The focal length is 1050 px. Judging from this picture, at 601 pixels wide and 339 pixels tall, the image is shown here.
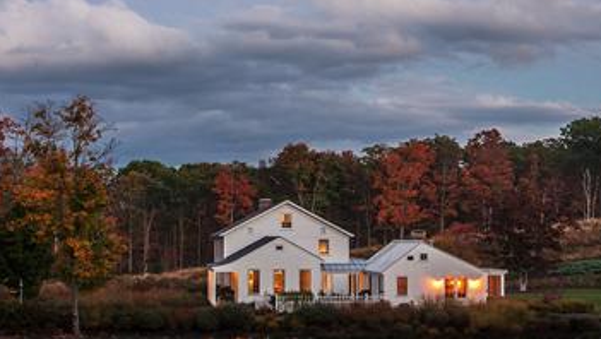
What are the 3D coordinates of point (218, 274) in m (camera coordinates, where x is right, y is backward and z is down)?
(-4.61, -60.10, 6.01)

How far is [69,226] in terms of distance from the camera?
164 feet

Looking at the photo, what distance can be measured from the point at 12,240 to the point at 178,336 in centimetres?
950

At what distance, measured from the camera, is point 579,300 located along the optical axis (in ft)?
181

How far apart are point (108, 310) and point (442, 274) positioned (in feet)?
59.6

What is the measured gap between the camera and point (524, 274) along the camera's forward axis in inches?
2586

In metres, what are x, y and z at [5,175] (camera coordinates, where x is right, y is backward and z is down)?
(-15.63, -58.27, 0.40)

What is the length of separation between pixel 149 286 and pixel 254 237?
8351 millimetres

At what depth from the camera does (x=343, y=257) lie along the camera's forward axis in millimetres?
66175

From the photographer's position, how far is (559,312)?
5107cm

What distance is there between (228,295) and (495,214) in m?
17.9

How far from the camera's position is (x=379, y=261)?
196 feet

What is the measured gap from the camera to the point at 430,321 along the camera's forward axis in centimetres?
4954

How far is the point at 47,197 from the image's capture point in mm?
50127

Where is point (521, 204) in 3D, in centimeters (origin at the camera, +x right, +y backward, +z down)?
(1391, -6514, 219)

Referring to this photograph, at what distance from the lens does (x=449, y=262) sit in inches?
2280
